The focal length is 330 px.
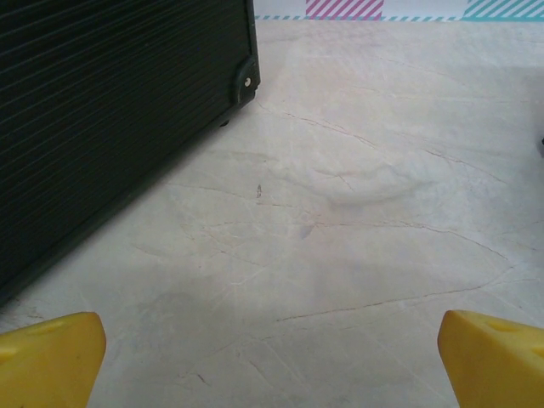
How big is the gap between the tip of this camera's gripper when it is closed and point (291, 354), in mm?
59

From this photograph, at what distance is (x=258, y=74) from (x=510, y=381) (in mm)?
224

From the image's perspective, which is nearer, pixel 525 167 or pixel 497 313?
pixel 497 313

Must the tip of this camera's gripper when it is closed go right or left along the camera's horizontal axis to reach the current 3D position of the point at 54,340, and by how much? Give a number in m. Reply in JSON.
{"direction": "left", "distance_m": 0.048}

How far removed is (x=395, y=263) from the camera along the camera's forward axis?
0.548ft

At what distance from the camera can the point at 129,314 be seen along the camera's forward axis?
0.526ft

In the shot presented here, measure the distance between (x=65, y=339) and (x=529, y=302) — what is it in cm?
18.2

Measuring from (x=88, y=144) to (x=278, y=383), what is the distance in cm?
13.9

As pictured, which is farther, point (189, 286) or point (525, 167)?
point (525, 167)

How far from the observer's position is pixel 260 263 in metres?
0.174

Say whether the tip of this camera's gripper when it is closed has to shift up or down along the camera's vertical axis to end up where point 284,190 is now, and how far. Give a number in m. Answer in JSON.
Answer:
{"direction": "up", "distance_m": 0.044}

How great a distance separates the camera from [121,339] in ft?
0.501

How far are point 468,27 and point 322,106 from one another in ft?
0.655

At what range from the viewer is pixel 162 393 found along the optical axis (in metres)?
0.137

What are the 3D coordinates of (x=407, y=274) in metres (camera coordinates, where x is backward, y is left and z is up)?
(-0.163, -0.069, -0.034)

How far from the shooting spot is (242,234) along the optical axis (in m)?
0.186

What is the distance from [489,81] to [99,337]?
0.315 metres

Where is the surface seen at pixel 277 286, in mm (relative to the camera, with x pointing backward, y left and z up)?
(-164, -5, -40)

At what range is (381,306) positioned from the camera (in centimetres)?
15.4

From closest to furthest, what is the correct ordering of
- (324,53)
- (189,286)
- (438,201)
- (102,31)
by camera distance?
(102,31) < (189,286) < (438,201) < (324,53)

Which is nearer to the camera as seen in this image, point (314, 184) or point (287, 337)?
point (287, 337)

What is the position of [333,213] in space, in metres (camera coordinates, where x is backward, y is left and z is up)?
(-0.191, -0.038, -0.005)

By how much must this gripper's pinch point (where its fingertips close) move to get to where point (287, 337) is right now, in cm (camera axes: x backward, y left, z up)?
(-5.5, -0.8, -2.4)

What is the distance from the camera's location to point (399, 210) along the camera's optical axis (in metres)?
0.189

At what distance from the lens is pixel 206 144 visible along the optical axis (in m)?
0.240

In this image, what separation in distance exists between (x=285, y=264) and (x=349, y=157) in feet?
0.296

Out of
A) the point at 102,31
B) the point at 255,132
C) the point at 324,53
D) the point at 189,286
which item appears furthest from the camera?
the point at 324,53
